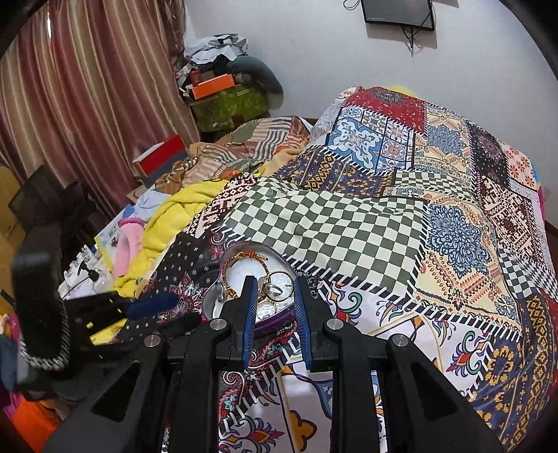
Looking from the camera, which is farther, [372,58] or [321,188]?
[372,58]

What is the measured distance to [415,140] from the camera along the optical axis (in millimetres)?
427

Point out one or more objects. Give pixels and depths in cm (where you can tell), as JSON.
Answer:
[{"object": "orange-red thread", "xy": [244, 260]}, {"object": "patchwork bedspread", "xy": [349, 223], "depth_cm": 23.8}, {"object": "bed", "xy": [384, 195], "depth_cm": 31.1}, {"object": "box", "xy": [209, 303], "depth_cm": 19.5}]

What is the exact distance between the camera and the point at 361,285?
18.5cm

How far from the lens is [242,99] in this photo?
4.295 feet

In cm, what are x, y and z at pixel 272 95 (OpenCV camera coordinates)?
(0.6, -107.1, 147.3)

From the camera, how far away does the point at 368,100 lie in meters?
0.479

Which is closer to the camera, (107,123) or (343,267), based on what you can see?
(343,267)

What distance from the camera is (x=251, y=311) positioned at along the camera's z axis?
0.091 metres

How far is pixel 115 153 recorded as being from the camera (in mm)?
1187

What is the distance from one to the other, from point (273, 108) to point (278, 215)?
162.2cm

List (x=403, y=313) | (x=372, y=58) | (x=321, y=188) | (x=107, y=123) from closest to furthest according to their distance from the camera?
(x=403, y=313) < (x=321, y=188) < (x=372, y=58) < (x=107, y=123)

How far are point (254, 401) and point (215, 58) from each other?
1.624m

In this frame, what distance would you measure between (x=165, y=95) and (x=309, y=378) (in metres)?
1.849

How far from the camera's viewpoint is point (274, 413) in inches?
5.29

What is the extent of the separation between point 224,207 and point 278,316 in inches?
8.41

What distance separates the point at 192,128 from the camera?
4.982ft

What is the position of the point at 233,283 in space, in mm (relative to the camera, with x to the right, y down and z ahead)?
(-39, 54, 211)
